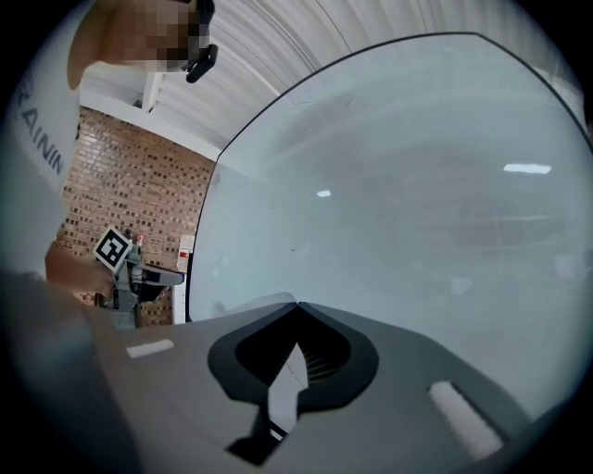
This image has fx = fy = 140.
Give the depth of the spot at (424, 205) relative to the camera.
106 millimeters.
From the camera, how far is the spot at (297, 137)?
245 millimeters.
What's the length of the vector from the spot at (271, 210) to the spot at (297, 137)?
157 millimeters.
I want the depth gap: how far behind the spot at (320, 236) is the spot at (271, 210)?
72 millimeters.
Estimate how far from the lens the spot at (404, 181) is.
120 millimeters.
